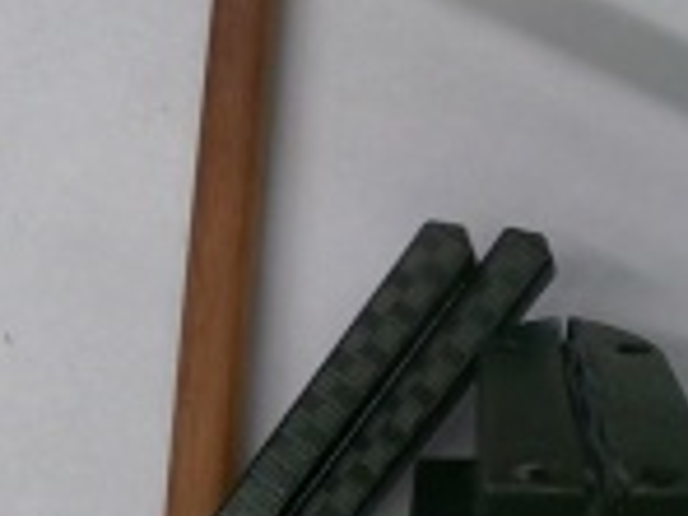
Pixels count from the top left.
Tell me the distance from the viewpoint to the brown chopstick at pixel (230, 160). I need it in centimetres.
12.1 centimetres
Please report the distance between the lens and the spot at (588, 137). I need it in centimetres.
11.8 centimetres
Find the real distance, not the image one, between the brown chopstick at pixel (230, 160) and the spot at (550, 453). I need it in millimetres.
60 millimetres
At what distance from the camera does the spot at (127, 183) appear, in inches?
5.0 inches
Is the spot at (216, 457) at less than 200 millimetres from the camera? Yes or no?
Yes
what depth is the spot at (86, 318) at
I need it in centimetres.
12.4 centimetres
